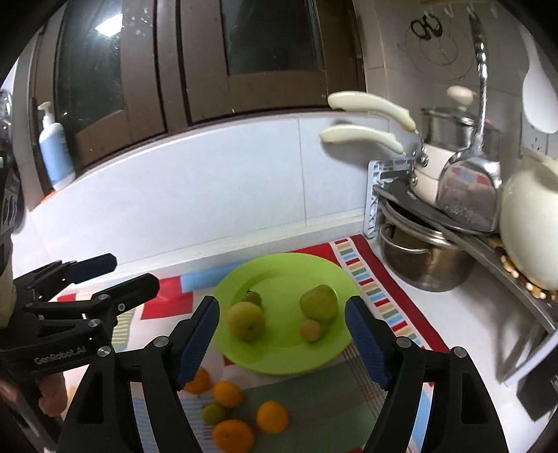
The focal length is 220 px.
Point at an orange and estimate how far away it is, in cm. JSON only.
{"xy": [272, 417], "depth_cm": 15.6}
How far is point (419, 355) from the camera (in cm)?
6.0
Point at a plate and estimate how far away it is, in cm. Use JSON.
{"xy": [281, 277], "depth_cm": 35.5}
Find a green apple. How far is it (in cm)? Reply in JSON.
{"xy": [318, 304], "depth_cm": 25.8}
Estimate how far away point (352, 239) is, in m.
0.40
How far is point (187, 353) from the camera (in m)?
0.07
